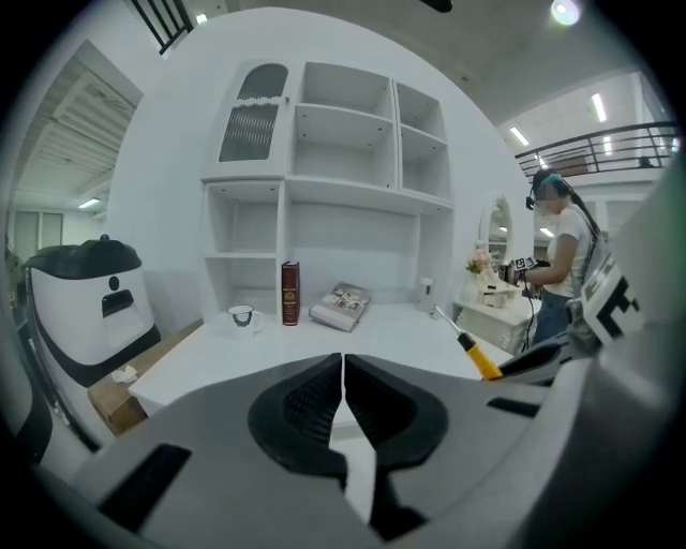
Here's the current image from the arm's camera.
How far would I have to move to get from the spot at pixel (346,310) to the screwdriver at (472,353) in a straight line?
0.480 meters

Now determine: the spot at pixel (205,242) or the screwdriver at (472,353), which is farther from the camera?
the spot at pixel (205,242)

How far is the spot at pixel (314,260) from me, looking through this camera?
0.779 meters

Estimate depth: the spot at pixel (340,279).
0.815 meters

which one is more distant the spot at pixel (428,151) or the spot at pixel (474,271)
the spot at pixel (474,271)

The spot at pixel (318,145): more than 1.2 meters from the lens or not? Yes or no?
no

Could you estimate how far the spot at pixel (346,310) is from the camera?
0.603 meters

